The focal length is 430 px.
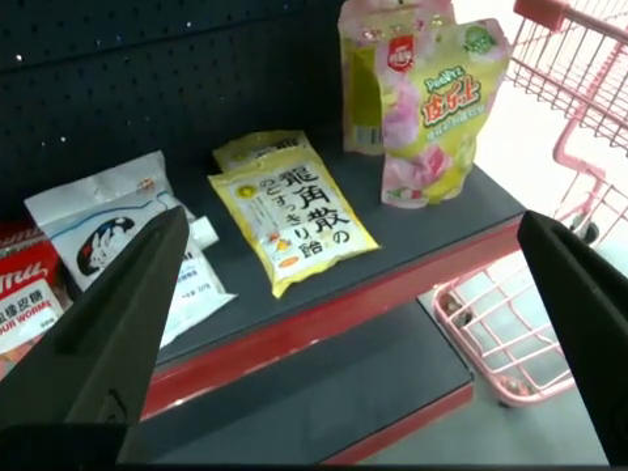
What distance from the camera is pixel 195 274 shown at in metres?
0.43

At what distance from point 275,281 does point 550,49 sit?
17.06 inches

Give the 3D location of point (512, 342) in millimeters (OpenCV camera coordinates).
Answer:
(436, 236, 928)

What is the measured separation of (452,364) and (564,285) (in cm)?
77.1

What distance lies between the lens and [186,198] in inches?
21.39

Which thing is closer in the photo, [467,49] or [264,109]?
[467,49]

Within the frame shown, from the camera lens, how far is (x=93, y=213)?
0.46 metres

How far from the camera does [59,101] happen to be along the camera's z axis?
47.8 cm

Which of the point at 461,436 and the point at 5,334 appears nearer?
the point at 5,334

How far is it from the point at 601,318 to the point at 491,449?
869 millimetres

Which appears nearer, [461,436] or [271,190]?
[271,190]

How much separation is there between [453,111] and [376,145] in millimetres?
137

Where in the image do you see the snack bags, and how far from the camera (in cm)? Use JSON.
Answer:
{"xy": [292, 215], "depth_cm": 48.8}

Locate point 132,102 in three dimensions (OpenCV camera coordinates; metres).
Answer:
(-0.215, -0.157, 0.515)

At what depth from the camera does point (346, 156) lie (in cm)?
60.3

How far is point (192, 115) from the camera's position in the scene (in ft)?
1.84

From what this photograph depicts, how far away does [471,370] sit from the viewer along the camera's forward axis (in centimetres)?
80.1

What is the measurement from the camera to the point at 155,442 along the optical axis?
2.372 ft
